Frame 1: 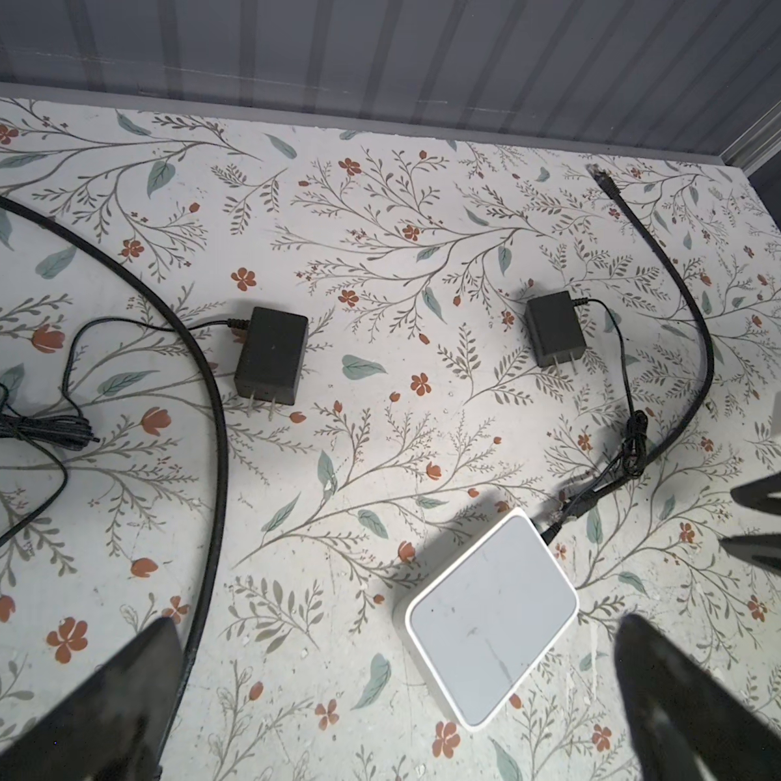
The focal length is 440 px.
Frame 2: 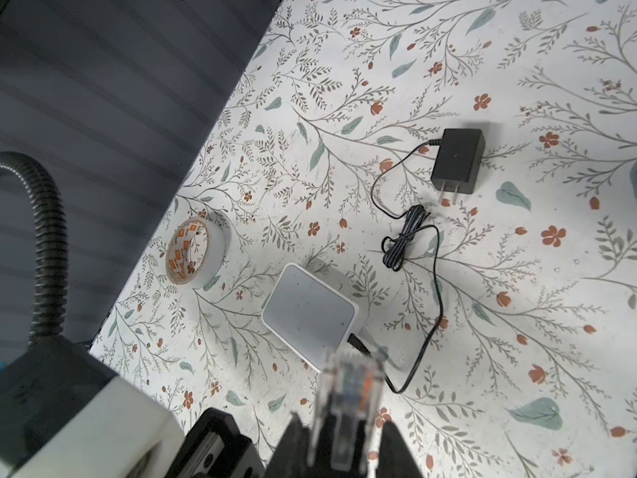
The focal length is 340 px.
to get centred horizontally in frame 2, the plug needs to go left.
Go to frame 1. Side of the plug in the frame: right.
